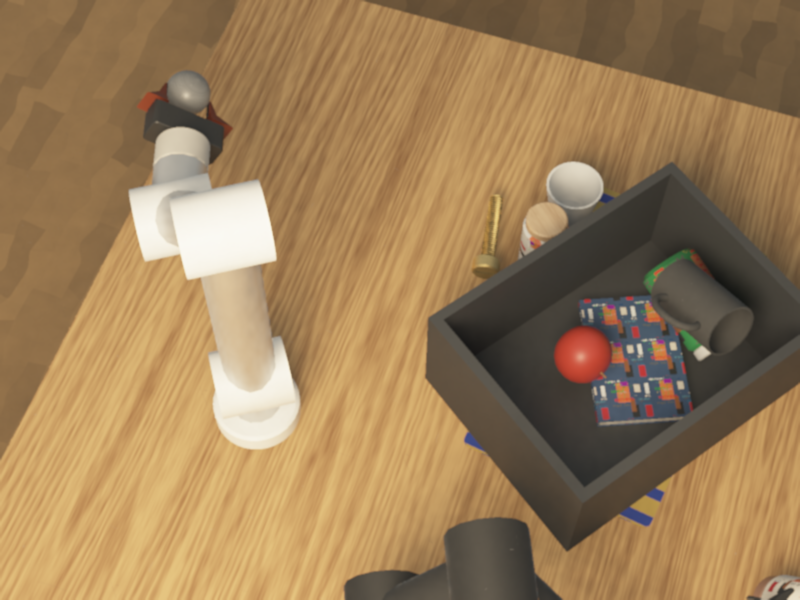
Depth reading at pixel [582, 399]? Answer: 1.9 m
Depth reading at the bolt located at [487, 256]? Answer: 1.9 m
Depth reading at the ball located at [189, 91]? Answer: 1.7 m
Depth reading at pixel [490, 269]? Answer: 1.9 m
Depth reading at the cup located at [574, 189]? Answer: 2.0 m
Depth reading at the mug located at [700, 307]? Answer: 1.7 m
What is the depth value of pixel [597, 180]? Answer: 2.0 m
